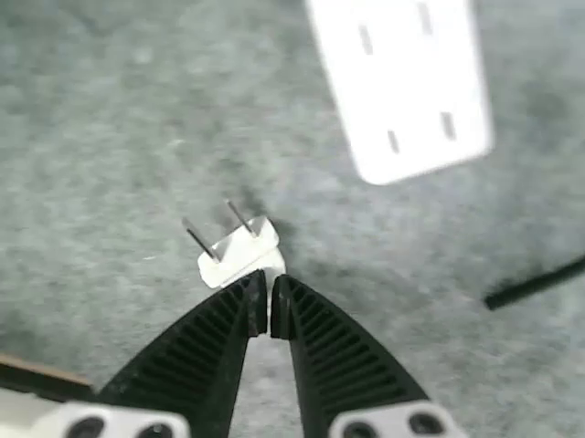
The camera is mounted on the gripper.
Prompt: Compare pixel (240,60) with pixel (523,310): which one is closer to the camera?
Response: pixel (240,60)

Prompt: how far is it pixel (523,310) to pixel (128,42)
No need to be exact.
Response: 14 cm

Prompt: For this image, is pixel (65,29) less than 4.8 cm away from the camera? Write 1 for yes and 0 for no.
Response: 0

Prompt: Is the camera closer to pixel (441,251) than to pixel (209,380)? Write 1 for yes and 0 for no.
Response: 0

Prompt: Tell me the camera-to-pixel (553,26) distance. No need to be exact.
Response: 10 cm

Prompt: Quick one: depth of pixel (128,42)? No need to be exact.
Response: 10 cm

